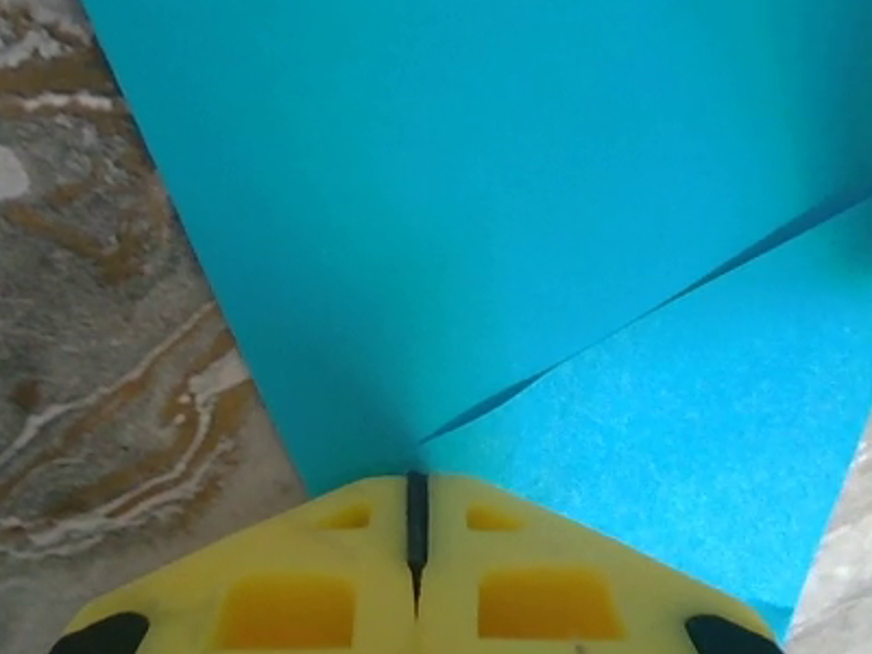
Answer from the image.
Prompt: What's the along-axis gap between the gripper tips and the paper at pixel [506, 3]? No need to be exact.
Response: 2 cm

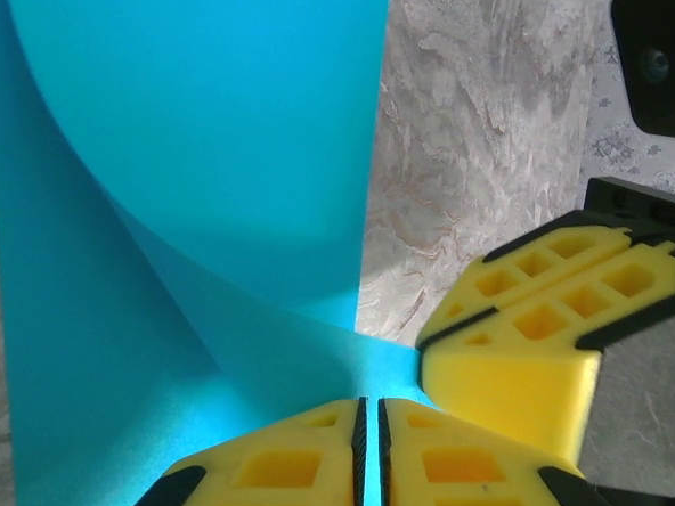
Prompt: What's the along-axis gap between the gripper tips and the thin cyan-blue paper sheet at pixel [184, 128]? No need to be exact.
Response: 2 cm

